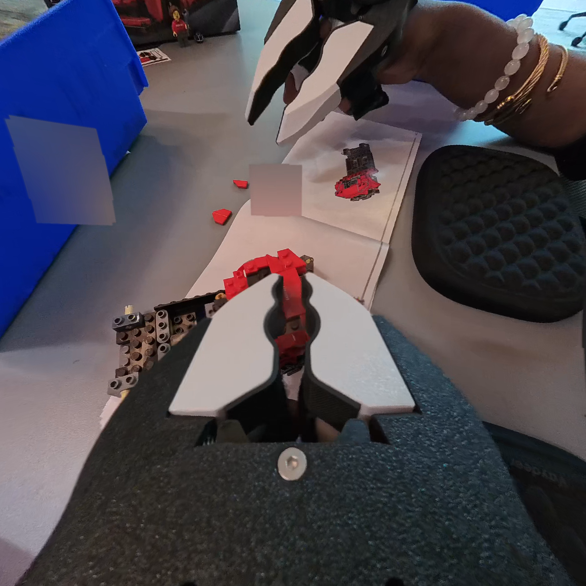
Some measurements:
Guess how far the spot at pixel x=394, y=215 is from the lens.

Approximately 9 in

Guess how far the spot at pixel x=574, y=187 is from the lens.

Approximately 10 in

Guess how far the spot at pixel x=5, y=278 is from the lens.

Approximately 6 in

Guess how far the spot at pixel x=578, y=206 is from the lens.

Approximately 10 in

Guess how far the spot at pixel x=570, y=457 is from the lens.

Approximately 5 in

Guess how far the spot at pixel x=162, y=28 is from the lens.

Approximately 15 in

